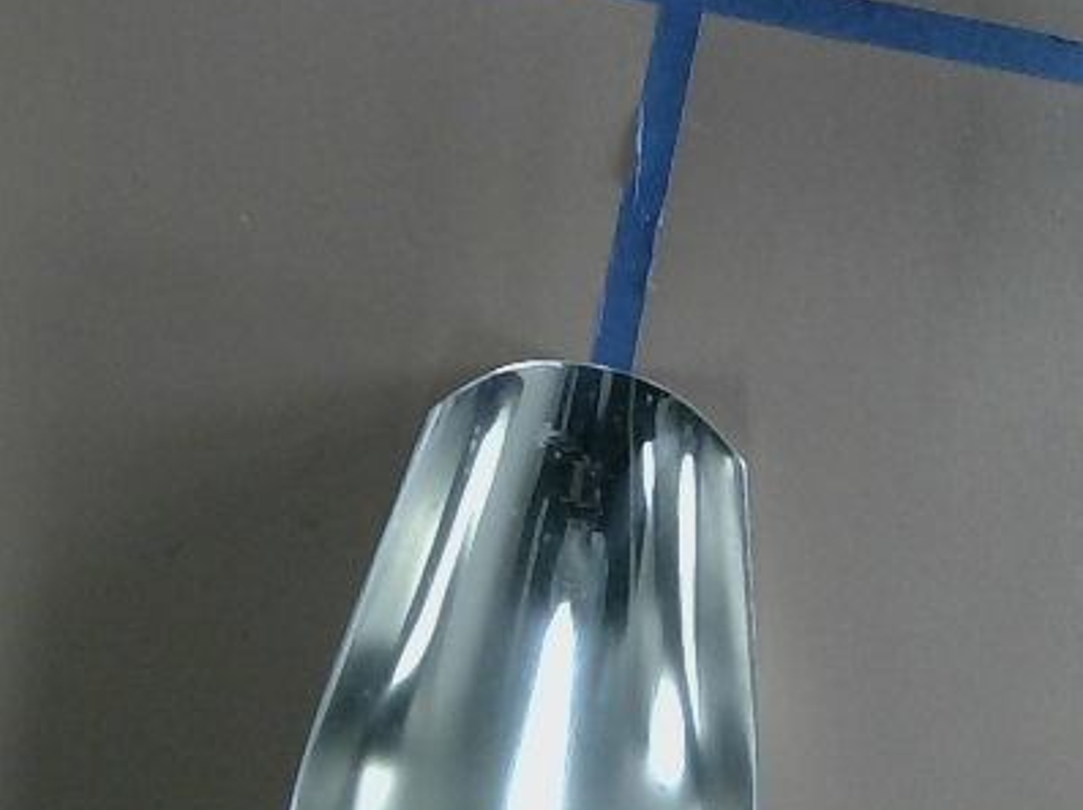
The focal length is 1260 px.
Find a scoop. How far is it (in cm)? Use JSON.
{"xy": [541, 718], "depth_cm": 27.4}
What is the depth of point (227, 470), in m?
0.296
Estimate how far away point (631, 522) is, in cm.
28.2
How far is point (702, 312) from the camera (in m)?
0.297
